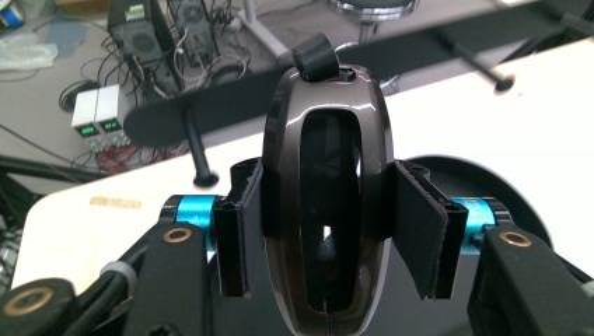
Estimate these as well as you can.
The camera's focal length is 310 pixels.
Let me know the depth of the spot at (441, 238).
Approximately 6.6 centimetres
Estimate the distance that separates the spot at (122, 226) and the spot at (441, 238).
Approximately 33.0 centimetres
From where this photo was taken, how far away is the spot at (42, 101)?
Approximately 159.4 centimetres
